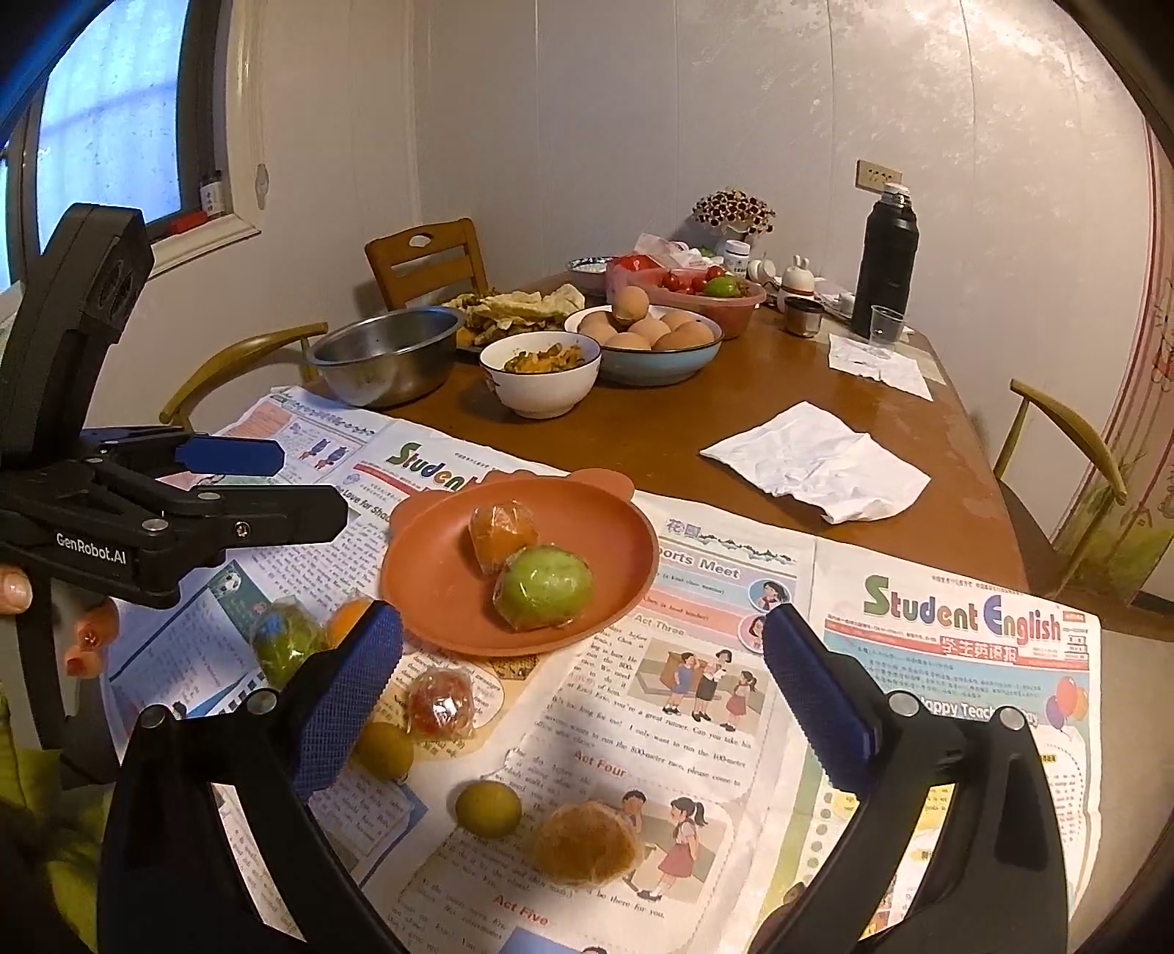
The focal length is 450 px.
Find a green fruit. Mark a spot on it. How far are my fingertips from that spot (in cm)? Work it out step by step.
Where the fingertips would meet: pixel (585, 608), depth ≈ 12.9 cm
Green fruit: pixel (544, 584), depth ≈ 21.5 cm
Ahead = object depth - fingertip depth = 21.5 - 12.9 = 8.6 cm
Right of the fingertips ≈ -2.0 cm
Down from the fingertips ≈ 1.2 cm
Total distance = √(ahead² + right² + down²) = √(8.6² + (-2.0)² + 1.2²) = 8.9 cm
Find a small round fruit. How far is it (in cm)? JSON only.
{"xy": [486, 806], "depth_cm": 14.0}
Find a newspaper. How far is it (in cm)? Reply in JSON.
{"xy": [666, 720], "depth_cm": 19.2}
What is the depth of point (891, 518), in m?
0.299
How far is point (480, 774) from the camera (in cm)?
17.0
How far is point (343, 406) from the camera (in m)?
0.454
